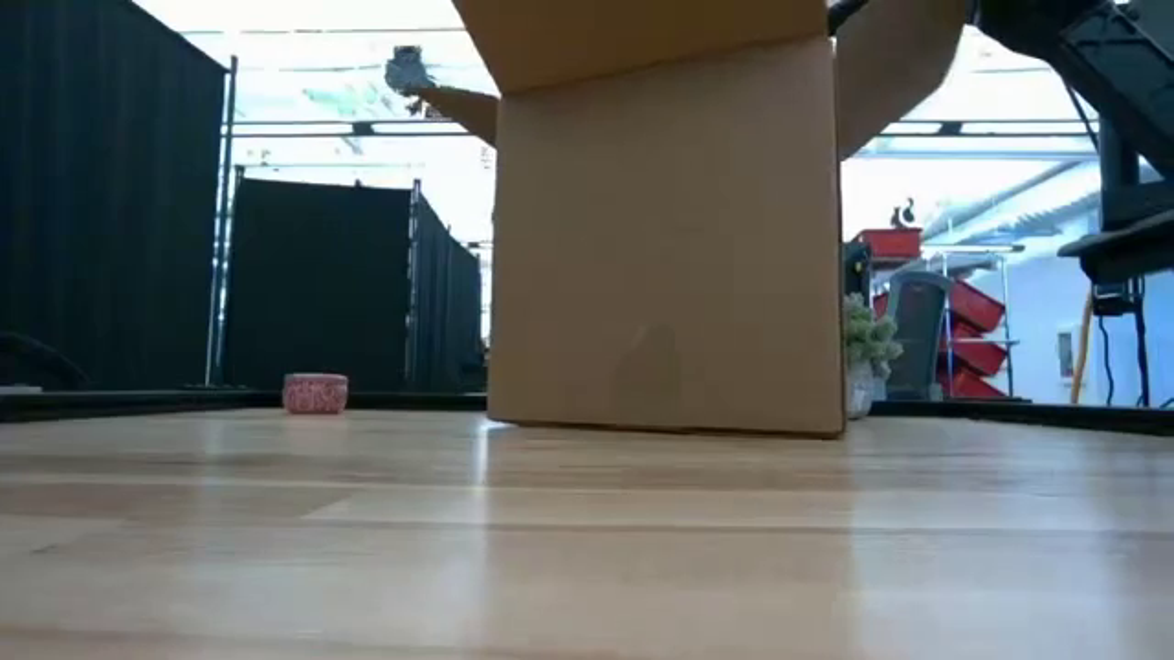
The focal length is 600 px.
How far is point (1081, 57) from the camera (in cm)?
42.3
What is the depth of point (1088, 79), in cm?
43.2
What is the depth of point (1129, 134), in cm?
43.1
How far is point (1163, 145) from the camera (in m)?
0.404
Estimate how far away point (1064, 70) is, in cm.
45.1
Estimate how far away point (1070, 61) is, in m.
0.437
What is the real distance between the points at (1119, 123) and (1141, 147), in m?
0.022
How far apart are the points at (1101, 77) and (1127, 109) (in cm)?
2.8
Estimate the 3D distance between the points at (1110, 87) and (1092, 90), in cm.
2.3
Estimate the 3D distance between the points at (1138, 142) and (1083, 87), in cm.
5.5
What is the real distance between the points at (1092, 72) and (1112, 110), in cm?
3.3
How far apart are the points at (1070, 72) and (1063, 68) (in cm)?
0.7
